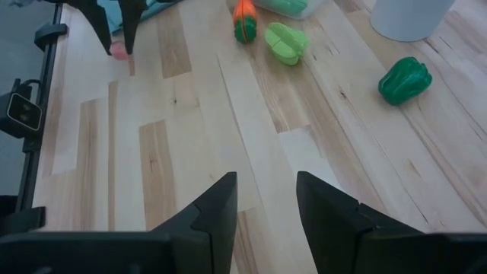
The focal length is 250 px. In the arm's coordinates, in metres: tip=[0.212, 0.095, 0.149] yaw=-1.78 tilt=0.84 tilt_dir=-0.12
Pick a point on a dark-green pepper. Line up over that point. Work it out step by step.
Dark-green pepper: pixel (406, 81)
Spot straight below the gripper: (271, 229)
Error right in the image ≈ 0.167 m
Error up in the image ≈ 0.159 m
Image right, in the arm's axes = (cos(yaw), sin(yaw)) = (cos(-1.78), sin(-1.78)) = (-0.208, -0.978)
Image up, in the arm's axes = (-sin(yaw), cos(yaw)) = (0.978, -0.208)
Move = error right · image right + error up · image up = 0.167 · (-0.208, -0.978) + 0.159 · (0.978, -0.208) = (0.121, -0.196) m
New position = tip + move = (0.212, 0.095) + (0.121, -0.196) = (0.333, -0.101) m
Distance to move = √(0.121² + (-0.196)²) = 0.230 m
Lined up already (within 0.02 m)? 0.230 ≥ 0.02, so no
